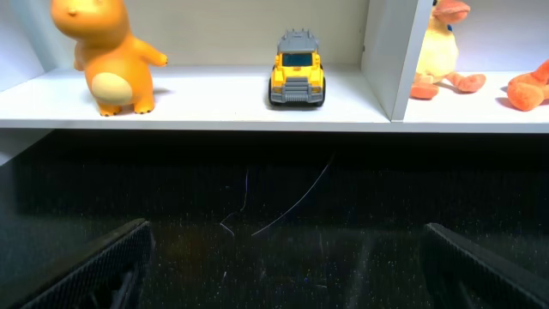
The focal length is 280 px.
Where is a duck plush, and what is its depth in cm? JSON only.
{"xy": [435, 69], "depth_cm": 33.6}
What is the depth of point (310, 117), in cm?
29.4
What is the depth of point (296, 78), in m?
0.292
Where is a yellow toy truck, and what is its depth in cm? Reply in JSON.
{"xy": [298, 81], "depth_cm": 29.3}
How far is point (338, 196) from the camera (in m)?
0.334
